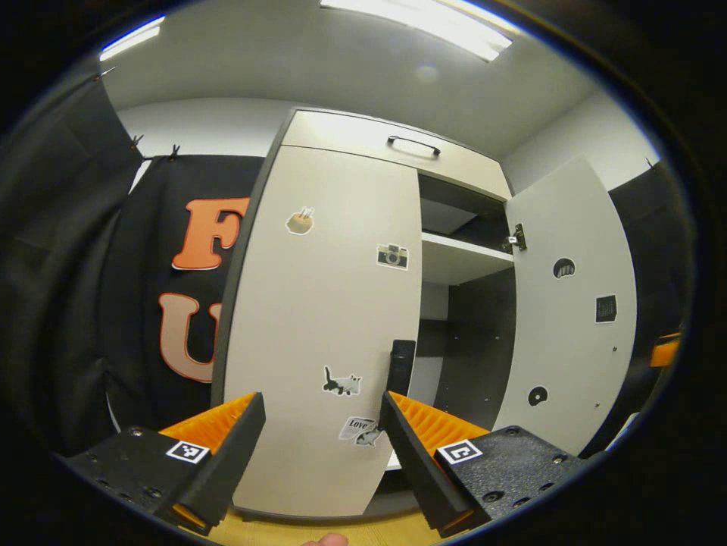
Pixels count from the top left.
What is the distance between point x=492, y=342 and point x=457, y=245, measured point to point (centimeters)?
Answer:
In the real scene, point x=492, y=342 and point x=457, y=245 are separated by 26.0 cm, point to point.
Please compute the straight-line distance between point x=195, y=297 and point x=169, y=189. Report lengths in centimeters.
Answer:
The Euclidean distance from point x=195, y=297 to point x=169, y=189 measures 48.7 cm.
What's the depth of point x=195, y=297 in this frame (centimeters)?
Answer:
The camera sees point x=195, y=297 at a depth of 60.8 cm.
How far does the camera sit from point x=487, y=327 (centimeters)?
Answer:
Point x=487, y=327 lies at roughly 49.4 cm from the camera.
Can you tell how far point x=492, y=342 is from the camera (centimeters)?
Answer:
The image puts point x=492, y=342 at a depth of 46.0 cm.
i need the depth for point x=500, y=337
Report lengths in centimeters.
Answer:
Point x=500, y=337 appears at a camera distance of 44.0 cm.
Who's farther from the camera here, point x=169, y=189 or point x=457, y=245?
Answer:
Of point x=169, y=189 and point x=457, y=245, the one farther from the camera is point x=169, y=189.
Estimate the distance from the camera to point x=453, y=287. Report lengths in centimeters.
Answer:
The estimated depth of point x=453, y=287 from the camera is 67.8 cm.
